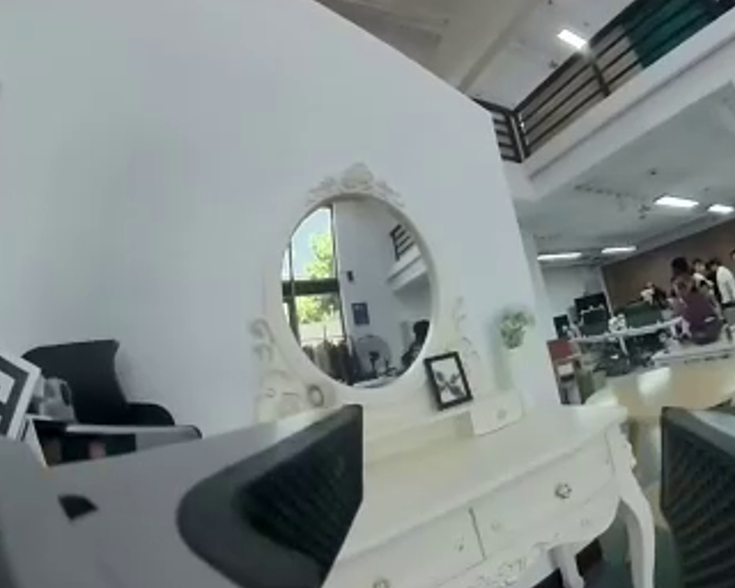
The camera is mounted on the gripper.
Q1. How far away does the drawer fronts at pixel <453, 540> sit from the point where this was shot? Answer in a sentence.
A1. It's 0.59 m away.

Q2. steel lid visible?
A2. no

